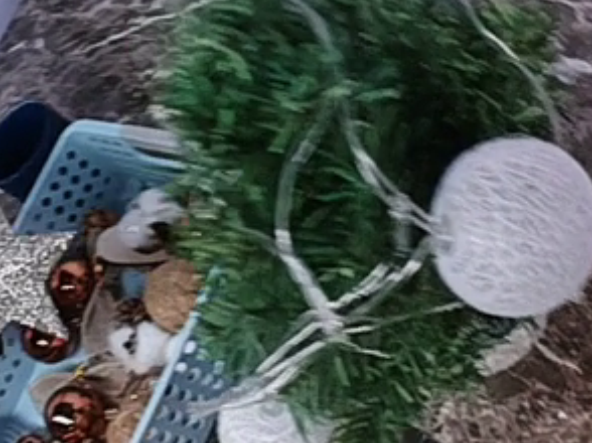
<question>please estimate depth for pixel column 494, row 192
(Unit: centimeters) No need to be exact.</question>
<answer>18</answer>
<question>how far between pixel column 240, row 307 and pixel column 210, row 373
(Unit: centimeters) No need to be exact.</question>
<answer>22</answer>
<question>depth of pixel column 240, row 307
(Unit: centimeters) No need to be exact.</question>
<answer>24</answer>
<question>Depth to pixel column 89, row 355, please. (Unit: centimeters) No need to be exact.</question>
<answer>52</answer>
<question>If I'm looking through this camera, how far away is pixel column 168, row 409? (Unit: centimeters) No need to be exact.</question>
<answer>41</answer>
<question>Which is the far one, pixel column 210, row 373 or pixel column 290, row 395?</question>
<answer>pixel column 210, row 373</answer>
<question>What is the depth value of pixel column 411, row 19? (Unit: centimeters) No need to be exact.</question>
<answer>21</answer>
